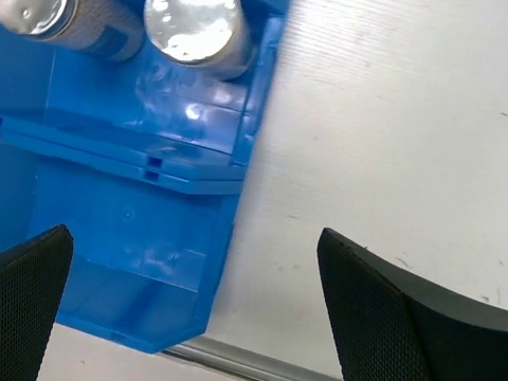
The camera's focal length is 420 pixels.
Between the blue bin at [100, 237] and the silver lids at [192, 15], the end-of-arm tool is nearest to the silver lids.
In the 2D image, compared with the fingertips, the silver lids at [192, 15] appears higher.
